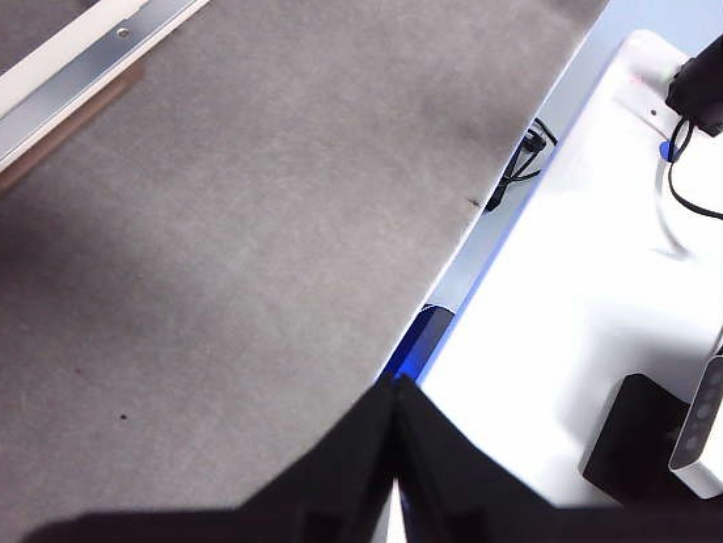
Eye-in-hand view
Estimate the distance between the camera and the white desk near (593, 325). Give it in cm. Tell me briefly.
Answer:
It's roughly 42.9cm from the lens.
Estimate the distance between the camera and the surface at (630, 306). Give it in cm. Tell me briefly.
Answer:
It's roughly 43.9cm from the lens.
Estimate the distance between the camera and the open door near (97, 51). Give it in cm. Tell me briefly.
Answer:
It's roughly 35.5cm from the lens.
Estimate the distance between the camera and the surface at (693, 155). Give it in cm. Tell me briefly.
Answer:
It's roughly 49.1cm from the lens.
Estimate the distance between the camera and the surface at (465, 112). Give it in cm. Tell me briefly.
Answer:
It's roughly 45.5cm from the lens.
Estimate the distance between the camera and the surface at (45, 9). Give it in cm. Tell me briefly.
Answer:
It's roughly 40.5cm from the lens.
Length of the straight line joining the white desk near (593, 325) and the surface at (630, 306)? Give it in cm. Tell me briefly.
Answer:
Estimated: 3.7cm.
